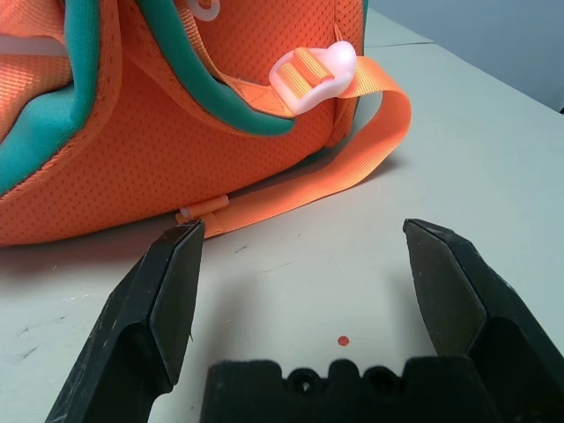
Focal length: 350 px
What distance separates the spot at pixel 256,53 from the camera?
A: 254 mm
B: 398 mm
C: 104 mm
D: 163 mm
D
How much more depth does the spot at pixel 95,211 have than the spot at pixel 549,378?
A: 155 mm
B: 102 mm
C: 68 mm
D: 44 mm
B
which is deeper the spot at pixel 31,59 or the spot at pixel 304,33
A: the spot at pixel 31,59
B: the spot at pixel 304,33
B
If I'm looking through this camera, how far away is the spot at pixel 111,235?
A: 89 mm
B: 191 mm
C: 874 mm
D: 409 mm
B
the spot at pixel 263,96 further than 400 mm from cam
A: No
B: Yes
A
